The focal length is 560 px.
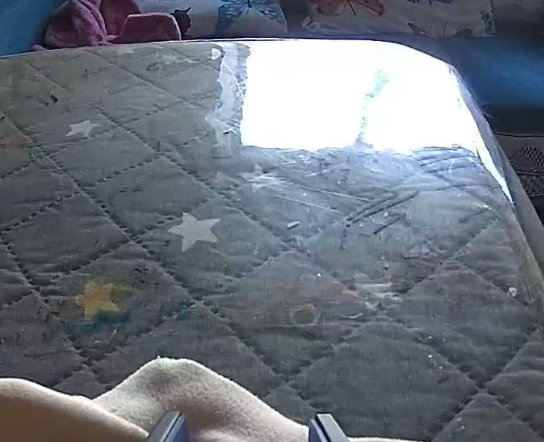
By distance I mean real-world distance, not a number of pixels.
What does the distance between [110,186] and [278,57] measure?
0.215m

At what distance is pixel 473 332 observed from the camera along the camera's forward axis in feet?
0.696

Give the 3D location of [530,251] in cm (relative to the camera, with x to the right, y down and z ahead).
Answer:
(12.7, 1.2, 25.2)

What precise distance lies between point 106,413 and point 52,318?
80 mm

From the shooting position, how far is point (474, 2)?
5.138ft

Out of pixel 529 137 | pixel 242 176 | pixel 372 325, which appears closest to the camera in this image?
pixel 372 325

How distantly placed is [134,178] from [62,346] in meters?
0.121

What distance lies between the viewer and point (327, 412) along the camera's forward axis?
0.183m

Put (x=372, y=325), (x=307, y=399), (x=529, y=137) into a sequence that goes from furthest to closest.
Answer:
(x=529, y=137) → (x=372, y=325) → (x=307, y=399)

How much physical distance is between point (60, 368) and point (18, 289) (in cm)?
5.5

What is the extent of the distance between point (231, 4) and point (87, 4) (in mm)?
394

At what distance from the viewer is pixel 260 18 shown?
146.6 cm

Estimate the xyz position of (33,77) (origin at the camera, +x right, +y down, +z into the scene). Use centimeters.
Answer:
(-20.6, -13.2, 44.5)

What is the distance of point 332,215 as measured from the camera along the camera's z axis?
0.274m

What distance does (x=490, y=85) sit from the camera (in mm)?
1278

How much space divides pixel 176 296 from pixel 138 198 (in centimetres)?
7.8

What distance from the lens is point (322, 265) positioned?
244 millimetres

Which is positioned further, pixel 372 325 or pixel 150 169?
pixel 150 169

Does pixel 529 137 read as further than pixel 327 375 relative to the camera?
Yes

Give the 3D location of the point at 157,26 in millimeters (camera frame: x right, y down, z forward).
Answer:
(-274, -482, 1281)

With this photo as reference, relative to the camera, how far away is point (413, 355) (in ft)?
0.665

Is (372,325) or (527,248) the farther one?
(527,248)

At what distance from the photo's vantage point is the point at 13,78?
44.6 cm
